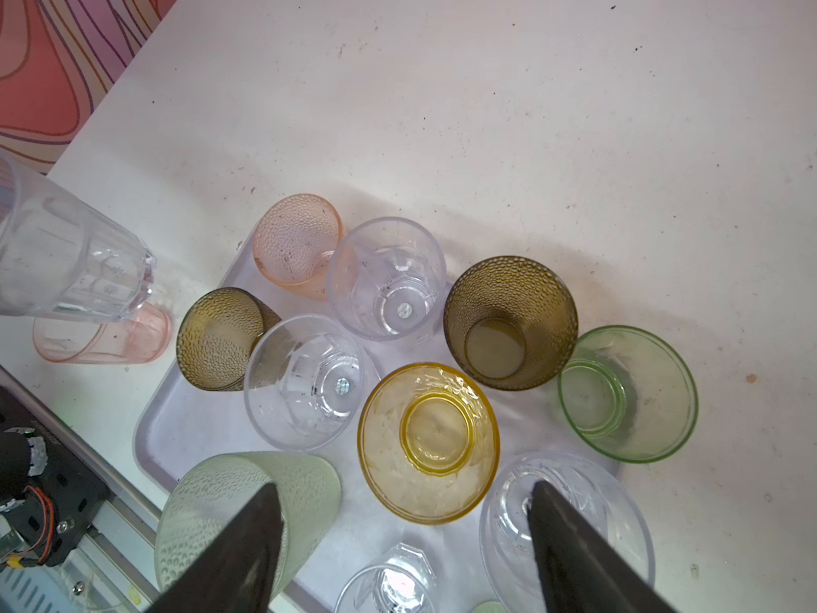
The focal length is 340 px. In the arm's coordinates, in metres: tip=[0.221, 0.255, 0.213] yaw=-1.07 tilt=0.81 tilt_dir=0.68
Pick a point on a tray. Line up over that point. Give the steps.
Tray: pixel (193, 424)
Where the gripper would land: (440, 453)
Gap right in the image ≈ -0.233 m
Gap up in the image ≈ 0.023 m
Image right, in the arm's axes = (cos(yaw), sin(yaw)) = (cos(-1.07), sin(-1.07)) = (0.480, -0.877)
Image up, in the arm's axes = (-sin(yaw), cos(yaw)) = (0.877, 0.480)
Move = gap right * image right + gap up * image up = -0.233 * (0.480, -0.877) + 0.023 * (0.877, 0.480) = (-0.092, 0.215) m
Goal = tip + move = (0.221, 0.255) + (-0.092, 0.215) = (0.129, 0.470) m
Distance to move = sqrt((-0.092)^2 + 0.215^2) = 0.234 m
Lined up to begin with (within 0.02 m)? 0.234 >= 0.02, so no
